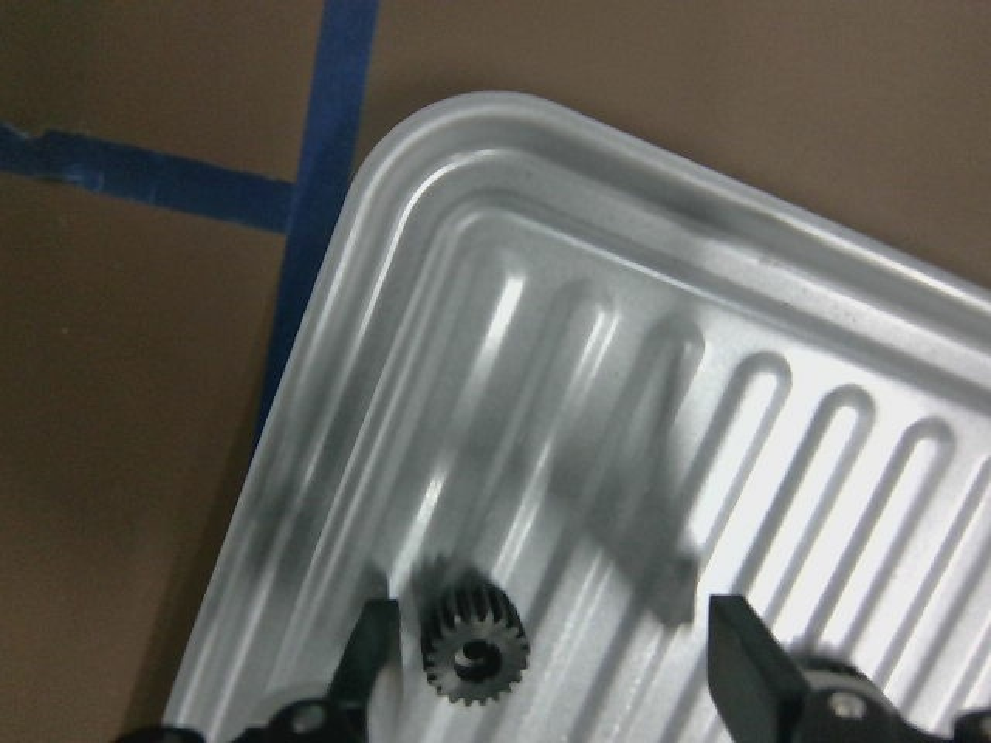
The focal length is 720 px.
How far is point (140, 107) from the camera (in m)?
0.13
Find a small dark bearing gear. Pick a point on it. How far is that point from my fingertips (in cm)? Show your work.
Where the fingertips would meet: at (551, 630), depth: about 16.0 cm
Small dark bearing gear: at (476, 649), depth: about 14.7 cm
Ahead = object depth - fingertip depth = 14.7 - 16.0 = -1.3 cm
Right of the fingertips: about -1.6 cm
Down from the fingertips: about -0.1 cm
Straight-line distance = sqrt(ahead^2 + right^2 + down^2) = sqrt((-1.3)^2 + (-1.6)^2 + (-0.1)^2) = 2.1 cm
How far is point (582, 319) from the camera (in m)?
0.14
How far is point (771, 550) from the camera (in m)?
0.16
